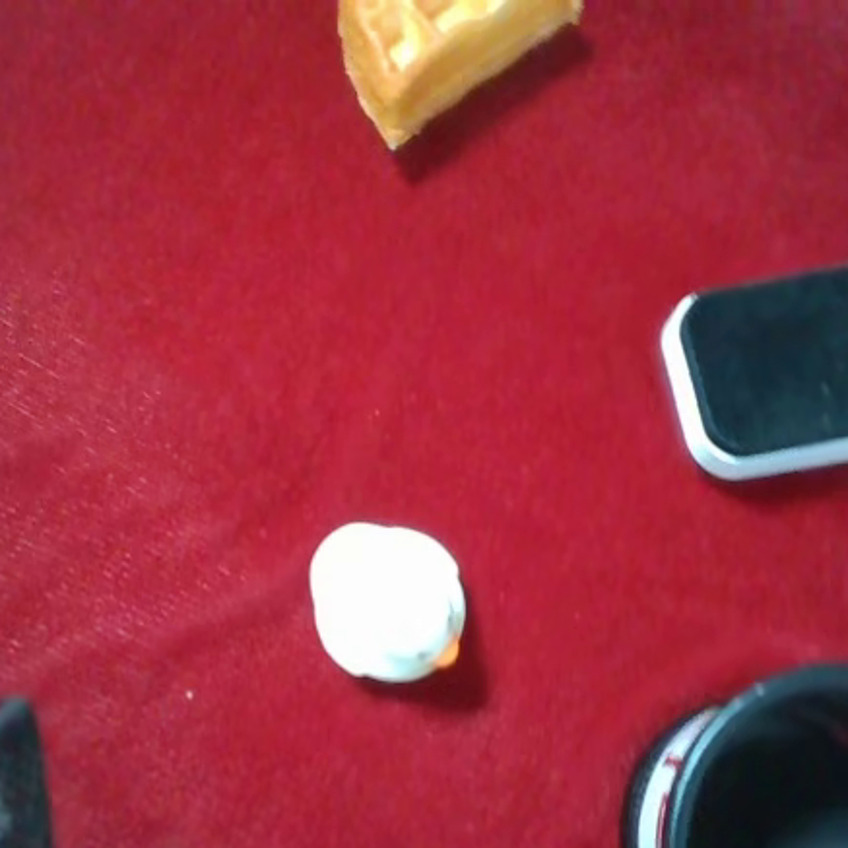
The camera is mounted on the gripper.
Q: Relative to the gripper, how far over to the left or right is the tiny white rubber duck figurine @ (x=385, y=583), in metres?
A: Left 0.024 metres.
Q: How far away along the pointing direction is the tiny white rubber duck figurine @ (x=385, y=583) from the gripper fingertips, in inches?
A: About 8.2 inches.
